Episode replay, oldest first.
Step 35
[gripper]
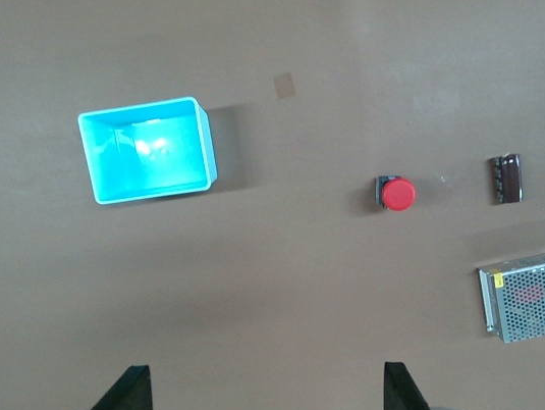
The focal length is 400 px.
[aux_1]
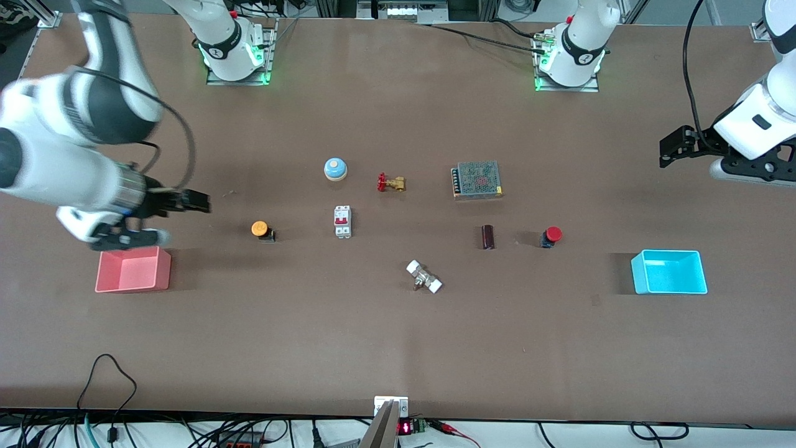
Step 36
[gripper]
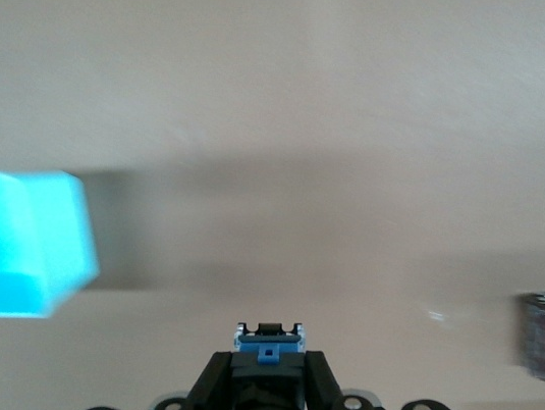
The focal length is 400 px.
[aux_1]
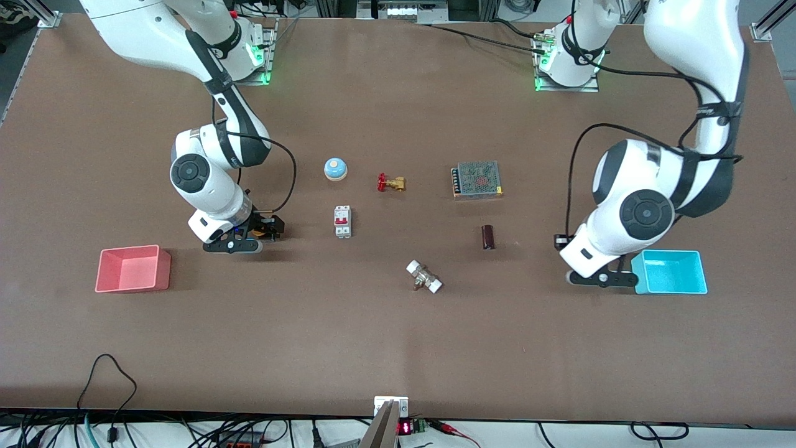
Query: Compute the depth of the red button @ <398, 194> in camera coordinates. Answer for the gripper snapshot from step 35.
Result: 449 mm.
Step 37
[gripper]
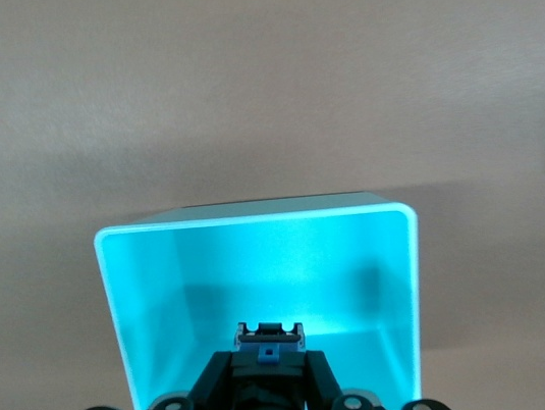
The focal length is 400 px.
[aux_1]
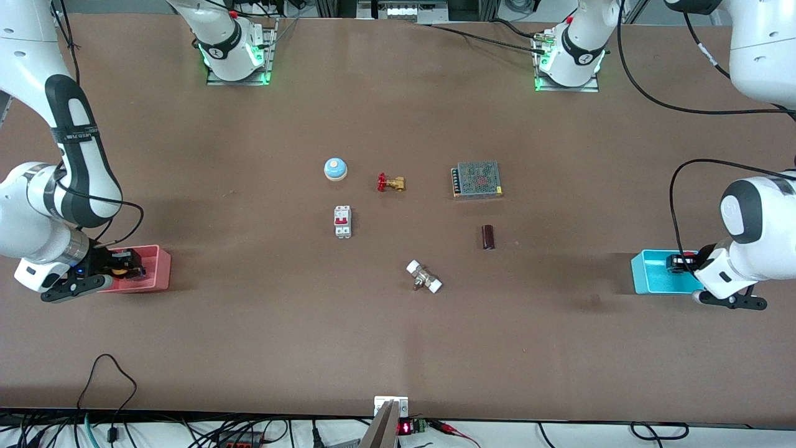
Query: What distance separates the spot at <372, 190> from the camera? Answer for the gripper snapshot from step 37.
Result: 231 mm, roughly.
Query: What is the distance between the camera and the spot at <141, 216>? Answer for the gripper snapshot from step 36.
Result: Close to 350 mm.
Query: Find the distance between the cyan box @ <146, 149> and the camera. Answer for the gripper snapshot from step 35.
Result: Somewhere near 547 mm.
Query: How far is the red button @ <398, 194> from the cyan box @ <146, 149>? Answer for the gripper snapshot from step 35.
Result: Approximately 337 mm.
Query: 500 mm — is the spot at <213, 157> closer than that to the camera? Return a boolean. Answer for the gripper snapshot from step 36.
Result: true
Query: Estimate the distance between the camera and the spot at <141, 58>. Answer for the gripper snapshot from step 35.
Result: Maybe 534 mm.
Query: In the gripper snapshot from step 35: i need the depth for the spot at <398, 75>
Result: Close to 508 mm.
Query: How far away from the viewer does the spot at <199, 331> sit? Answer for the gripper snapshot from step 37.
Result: 261 mm.
